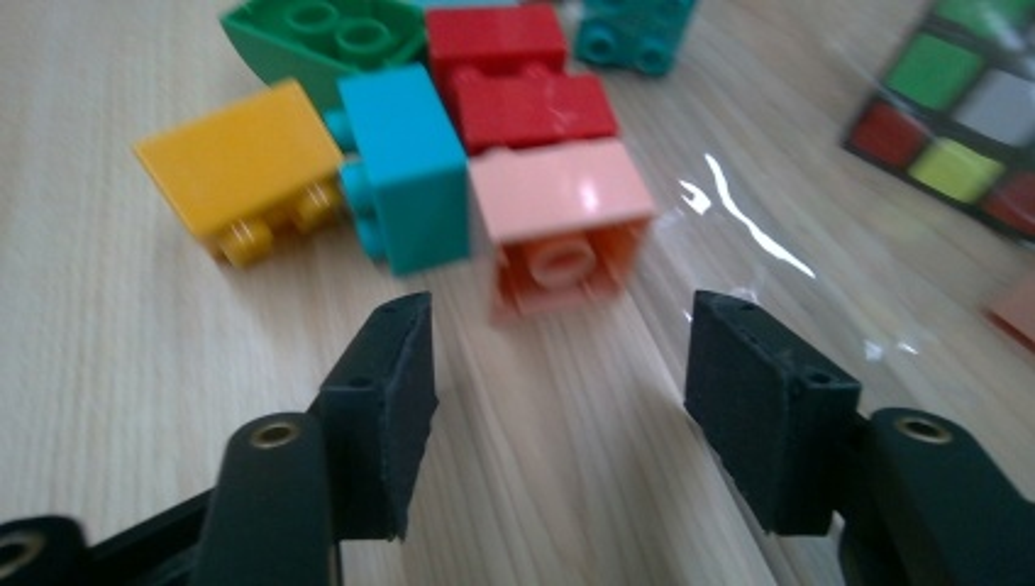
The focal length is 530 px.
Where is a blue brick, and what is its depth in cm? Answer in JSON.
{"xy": [403, 181], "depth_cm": 9.8}
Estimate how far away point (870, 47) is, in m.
0.18
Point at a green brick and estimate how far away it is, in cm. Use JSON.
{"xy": [936, 69], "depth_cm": 12.8}
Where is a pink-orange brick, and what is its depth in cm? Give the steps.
Position in the image: (562, 196)
Edge pixels: (490, 236), (654, 209)
Size in the image = √((654 − 490)² + (236 − 209)²) = 166 px
Physical size ≈ 3.0 cm
Depth = focal length × physical size ÷ size in the image = 530 × 3.0 ÷ 166 = 9.6 cm
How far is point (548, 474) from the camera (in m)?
0.10
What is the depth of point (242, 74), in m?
0.16
